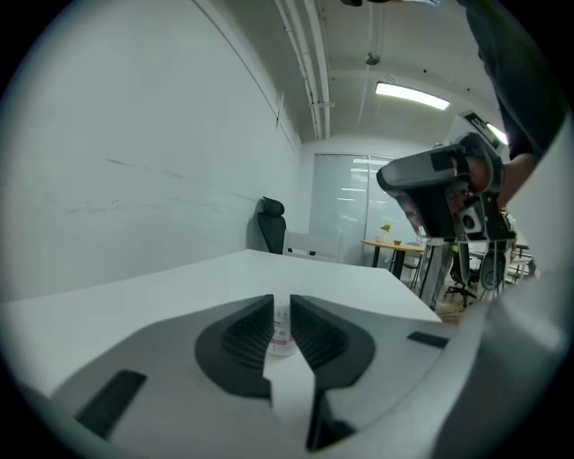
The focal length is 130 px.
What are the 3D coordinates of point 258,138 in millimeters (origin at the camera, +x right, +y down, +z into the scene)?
(-242, -815, 1057)

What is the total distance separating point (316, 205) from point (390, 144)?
2010 mm

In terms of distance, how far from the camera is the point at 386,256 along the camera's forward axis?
7.048 feet

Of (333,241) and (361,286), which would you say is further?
(333,241)

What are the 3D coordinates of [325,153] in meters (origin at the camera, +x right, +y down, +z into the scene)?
(0.768, -1.504, 2.403)

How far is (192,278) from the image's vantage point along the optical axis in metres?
0.272

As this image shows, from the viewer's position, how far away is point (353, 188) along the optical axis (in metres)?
2.305

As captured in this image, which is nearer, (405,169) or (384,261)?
(405,169)

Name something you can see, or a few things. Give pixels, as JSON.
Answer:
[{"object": "cotton swab container", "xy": [281, 332]}]

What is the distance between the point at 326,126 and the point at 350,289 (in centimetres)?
270.3

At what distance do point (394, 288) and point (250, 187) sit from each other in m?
1.077

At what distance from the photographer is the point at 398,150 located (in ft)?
6.528

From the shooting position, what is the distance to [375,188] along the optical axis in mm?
2190

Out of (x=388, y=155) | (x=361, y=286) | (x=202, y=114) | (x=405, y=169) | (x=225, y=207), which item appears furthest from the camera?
(x=388, y=155)

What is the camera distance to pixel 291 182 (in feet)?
6.736

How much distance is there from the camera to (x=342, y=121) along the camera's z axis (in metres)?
2.260

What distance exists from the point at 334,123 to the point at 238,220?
2.895 metres

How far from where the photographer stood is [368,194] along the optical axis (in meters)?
2.233
